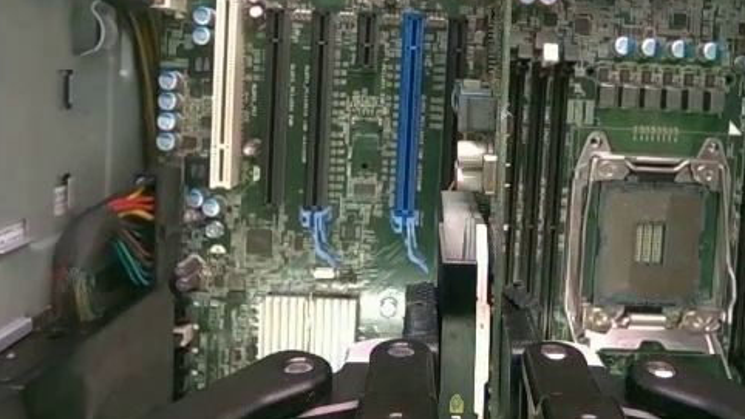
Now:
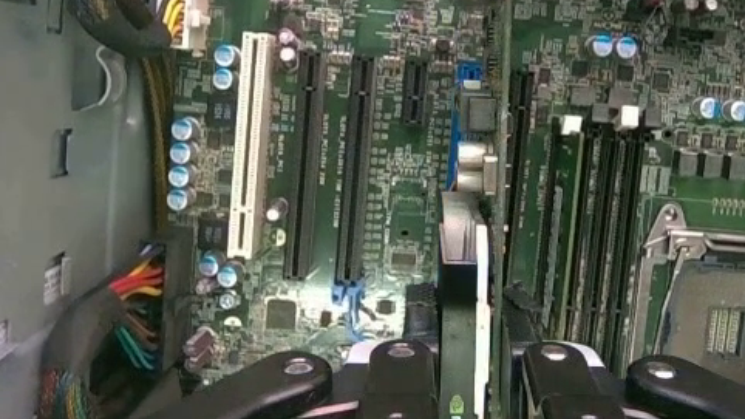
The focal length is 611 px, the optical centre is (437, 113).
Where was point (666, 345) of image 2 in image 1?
[598, 258]
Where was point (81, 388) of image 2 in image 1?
[86, 281]
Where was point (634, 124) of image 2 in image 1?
[555, 59]
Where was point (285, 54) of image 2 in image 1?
[254, 12]
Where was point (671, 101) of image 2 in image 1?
[592, 42]
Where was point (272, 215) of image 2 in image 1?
[248, 152]
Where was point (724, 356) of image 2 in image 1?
[649, 265]
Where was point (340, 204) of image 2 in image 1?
[307, 142]
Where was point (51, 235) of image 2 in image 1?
[58, 158]
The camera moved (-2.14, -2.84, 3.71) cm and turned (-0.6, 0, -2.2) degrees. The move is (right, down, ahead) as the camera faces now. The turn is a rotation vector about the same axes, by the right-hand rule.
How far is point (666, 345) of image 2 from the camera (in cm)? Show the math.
In image 1: (598, 258)
Lens distortion: small
Without the rotation = (598, 258) rotated by (0.6, 0, 2.2) degrees = (592, 257)
Shift in y = 257 - 345 = -88 px
Pixels from centre = 257 - 113 = 144 px
Depth = (focal length * move down - pixels from centre * move ahead) / shift = (611 * (-2.84) - 144 * 3.71) / (-88) = (-1735.24 - 534.24) / (-88) = -2269.48 / (-88) = 25.8 cm
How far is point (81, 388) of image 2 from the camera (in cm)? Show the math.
In image 1: (86, 281)
Lens distortion: small
Without the rotation = (86, 281) rotated by (0.6, 0, 2.2) degrees = (81, 261)
Shift in y = 261 - 388 = -127 px
Pixels from centre = 261 - 113 = 148 px
Depth = (focal length * move down - pixels from centre * move ahead) / shift = (611 * (-2.84) - 148 * 3.71) / (-127) = (-1735.24 - 549.08) / (-127) = -2284.32 / (-127) = 18.0 cm
